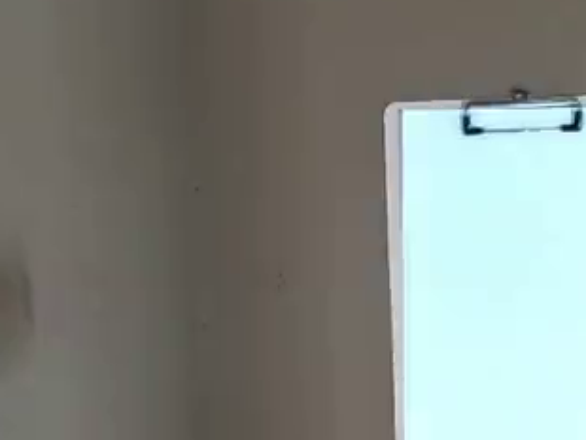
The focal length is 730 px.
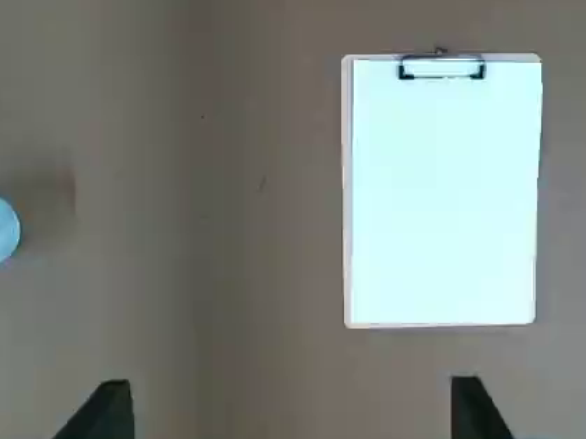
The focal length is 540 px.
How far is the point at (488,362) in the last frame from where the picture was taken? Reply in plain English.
About 24.7 in from the camera.

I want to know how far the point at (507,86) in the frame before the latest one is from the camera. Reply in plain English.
I'd estimate 23.3 in.

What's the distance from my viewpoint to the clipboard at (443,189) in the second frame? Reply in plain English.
Somewhere near 23.6 in.

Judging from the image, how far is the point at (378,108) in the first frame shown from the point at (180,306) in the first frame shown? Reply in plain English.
It comes to 9.1 in.

